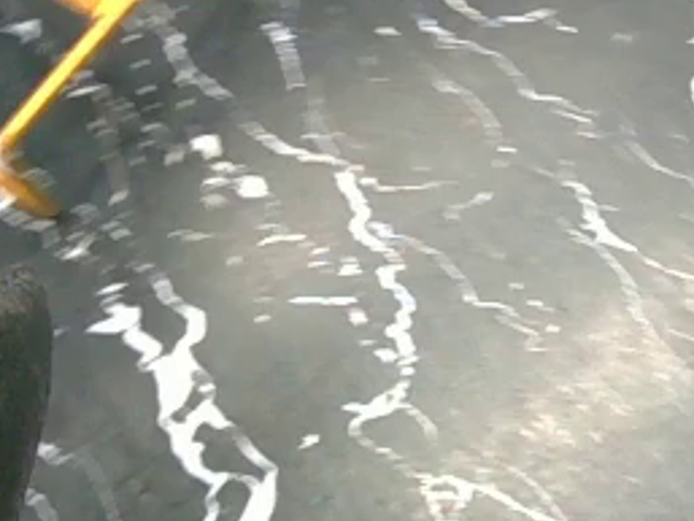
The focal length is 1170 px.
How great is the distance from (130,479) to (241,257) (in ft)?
0.234

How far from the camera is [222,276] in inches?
14.06

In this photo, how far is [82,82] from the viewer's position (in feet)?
1.280

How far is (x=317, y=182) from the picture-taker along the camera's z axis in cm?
36.5

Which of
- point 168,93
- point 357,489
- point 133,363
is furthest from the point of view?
point 168,93

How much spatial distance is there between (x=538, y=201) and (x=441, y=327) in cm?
4.9

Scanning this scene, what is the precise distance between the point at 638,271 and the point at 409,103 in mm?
90

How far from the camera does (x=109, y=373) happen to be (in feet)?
1.152

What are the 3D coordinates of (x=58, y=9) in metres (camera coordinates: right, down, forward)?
(-0.099, -0.087, 0.403)

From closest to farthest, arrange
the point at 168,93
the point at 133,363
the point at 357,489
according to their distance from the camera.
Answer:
the point at 357,489 → the point at 133,363 → the point at 168,93

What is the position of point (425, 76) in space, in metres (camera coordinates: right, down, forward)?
(0.026, -0.060, 0.373)

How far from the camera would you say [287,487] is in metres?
0.331

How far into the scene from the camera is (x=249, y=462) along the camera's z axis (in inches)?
13.20

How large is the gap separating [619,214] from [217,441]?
135 millimetres

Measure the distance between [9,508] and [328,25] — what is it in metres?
0.270

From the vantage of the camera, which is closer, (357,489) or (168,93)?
(357,489)

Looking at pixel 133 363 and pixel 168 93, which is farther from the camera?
pixel 168 93

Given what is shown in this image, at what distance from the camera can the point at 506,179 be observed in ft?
1.166

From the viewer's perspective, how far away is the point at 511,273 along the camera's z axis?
1.130ft

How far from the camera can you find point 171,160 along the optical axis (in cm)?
37.5

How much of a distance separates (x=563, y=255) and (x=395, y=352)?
5.7 centimetres

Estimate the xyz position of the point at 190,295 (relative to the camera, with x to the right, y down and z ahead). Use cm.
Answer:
(-4.6, 1.0, 35.7)
